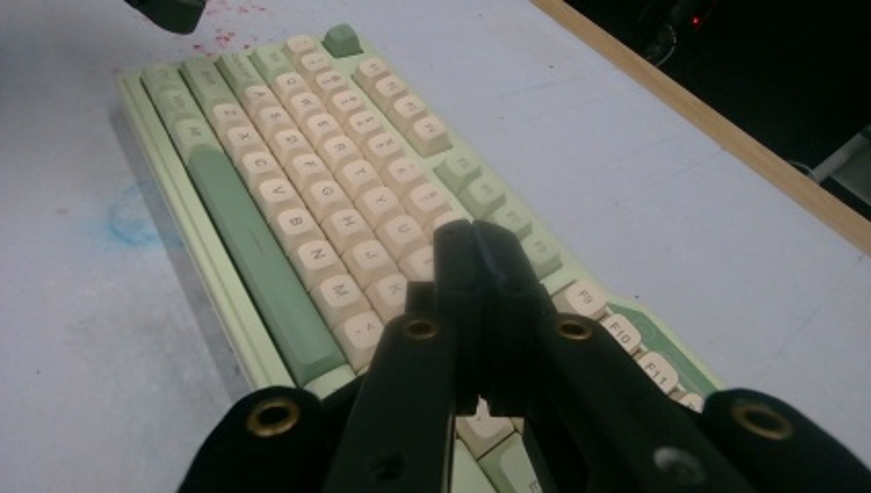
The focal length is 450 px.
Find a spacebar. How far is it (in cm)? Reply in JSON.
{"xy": [300, 333], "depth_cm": 15.7}
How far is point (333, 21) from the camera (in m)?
0.350
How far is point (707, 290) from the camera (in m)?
0.258
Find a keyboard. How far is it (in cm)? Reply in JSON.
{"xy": [315, 169], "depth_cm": 20.4}
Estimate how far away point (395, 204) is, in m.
0.199
